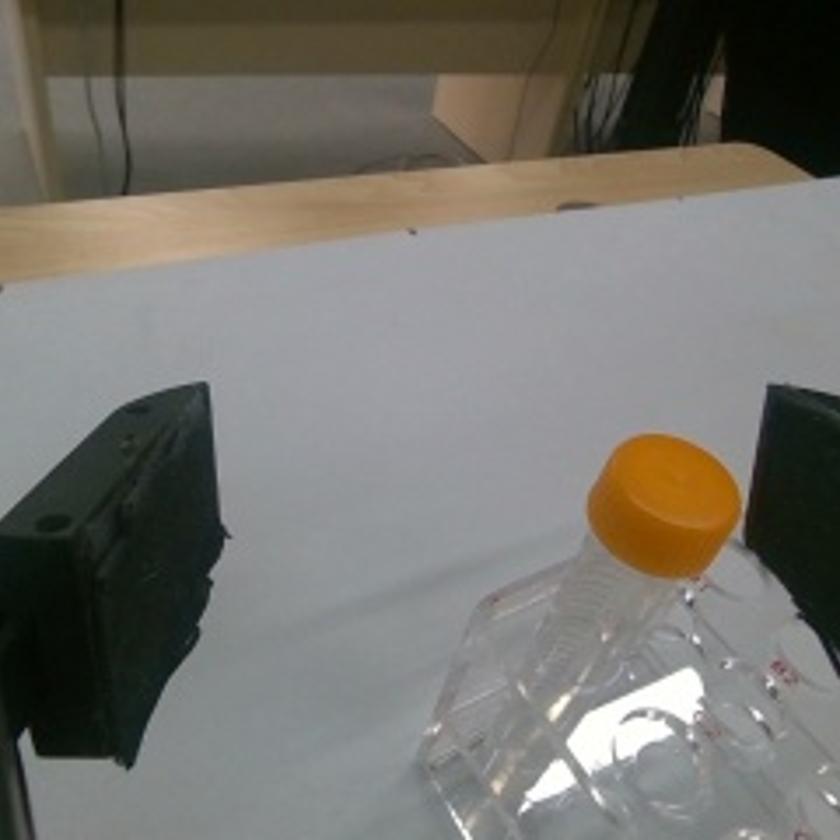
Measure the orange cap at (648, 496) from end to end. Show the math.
True size ≈ 2.0 cm
Endpoints: (602, 470), (724, 540)
Size in the image = √((724 − 602)² + (540 − 470)²) = 141 px
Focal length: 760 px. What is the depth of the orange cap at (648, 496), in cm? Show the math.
Distance from the camera = focal length × true size ÷ size in the image = 760 × 2.0 ÷ 141 = 10.8 cm
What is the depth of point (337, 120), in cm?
222.6
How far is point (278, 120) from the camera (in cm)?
216.2
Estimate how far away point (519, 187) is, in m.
0.51
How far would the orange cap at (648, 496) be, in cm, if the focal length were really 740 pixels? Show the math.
Distance from the camera = focal length × true size ÷ size in the image = 740 × 2.0 ÷ 141 = 10.5 cm
